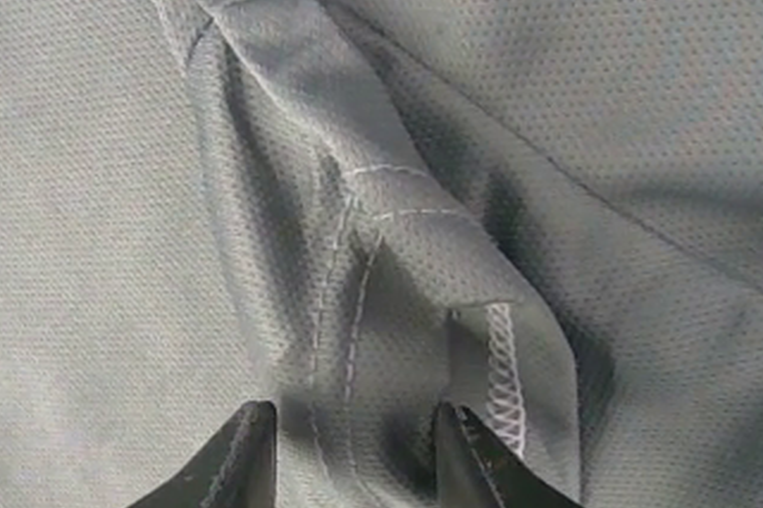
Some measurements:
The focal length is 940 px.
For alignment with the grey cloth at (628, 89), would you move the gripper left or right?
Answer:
right
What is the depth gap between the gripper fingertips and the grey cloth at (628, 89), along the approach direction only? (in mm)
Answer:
33 mm
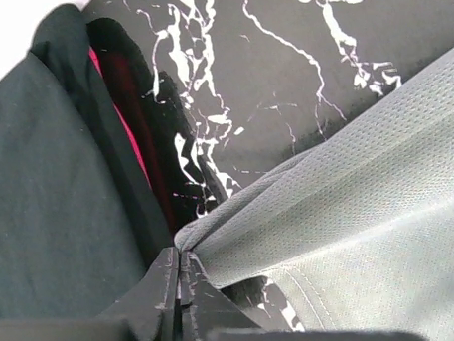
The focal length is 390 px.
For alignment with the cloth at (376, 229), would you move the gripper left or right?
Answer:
right
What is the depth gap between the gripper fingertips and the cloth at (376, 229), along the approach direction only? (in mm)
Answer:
32 mm
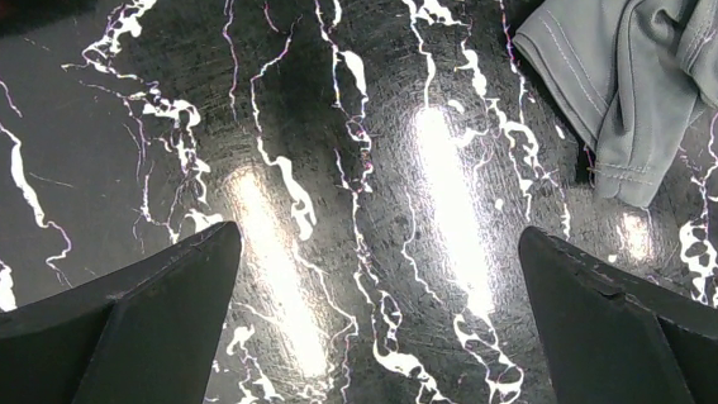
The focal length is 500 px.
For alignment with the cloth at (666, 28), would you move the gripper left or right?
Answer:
right
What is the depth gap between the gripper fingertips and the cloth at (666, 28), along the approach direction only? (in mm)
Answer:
170 mm
